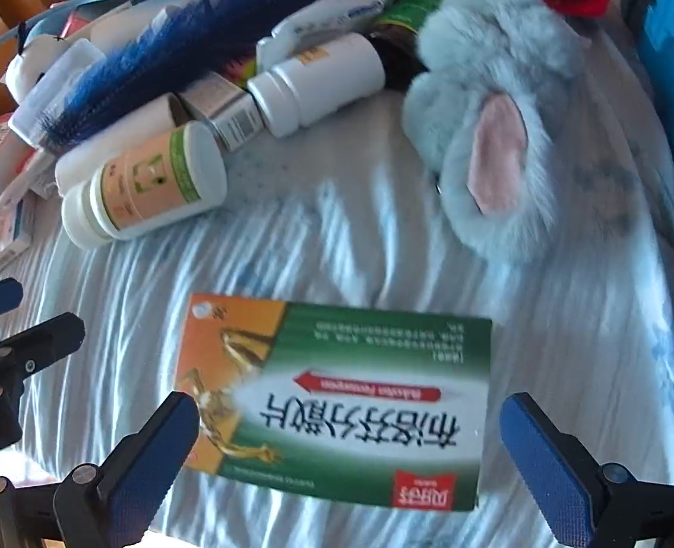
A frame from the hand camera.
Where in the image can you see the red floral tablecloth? Not visible
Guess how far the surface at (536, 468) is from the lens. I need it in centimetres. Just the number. 7.5
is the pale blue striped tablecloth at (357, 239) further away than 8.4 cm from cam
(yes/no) Yes
